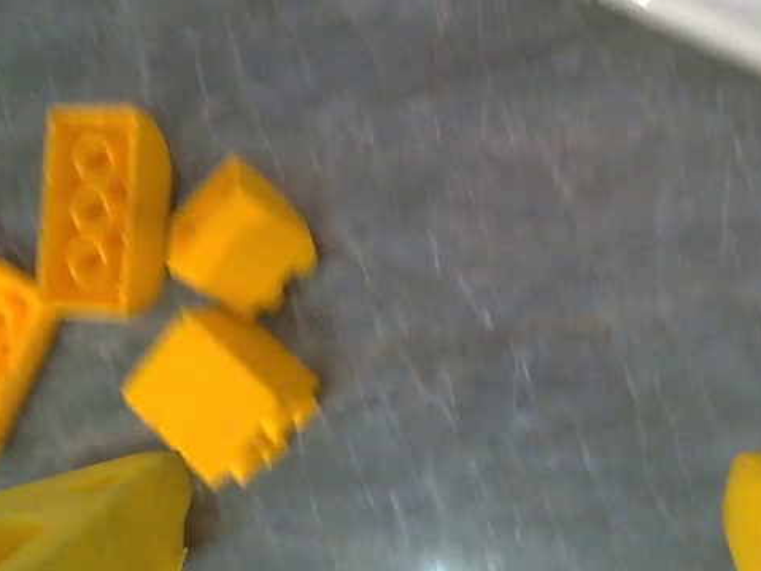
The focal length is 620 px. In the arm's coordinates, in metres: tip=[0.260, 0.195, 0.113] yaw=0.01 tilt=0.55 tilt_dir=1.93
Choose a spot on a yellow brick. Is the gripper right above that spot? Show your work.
Yellow brick: pixel (239, 239)
Going straight down, the gripper lands at: (523, 384)
Error right in the image: about -0.080 m
Error up in the image: about 0.044 m
Image right, in the arm's axes = (cos(yaw), sin(yaw)) = (cos(0.01), sin(0.01)) = (1.000, 0.010)
Image up, in the arm's axes = (-sin(yaw), cos(yaw)) = (-0.010, 1.000)
Move = error right * image right + error up * image up = -0.080 * (1.000, 0.010) + 0.044 * (-0.010, 1.000) = (-0.080, 0.043) m
Target = tip + move = (0.260, 0.195) + (-0.080, 0.043) = (0.180, 0.238) m
Distance to move = sqrt((-0.080)^2 + 0.043^2) = 0.091 m
Lined up (within 0.02 m)? 0.091 >= 0.02, so no
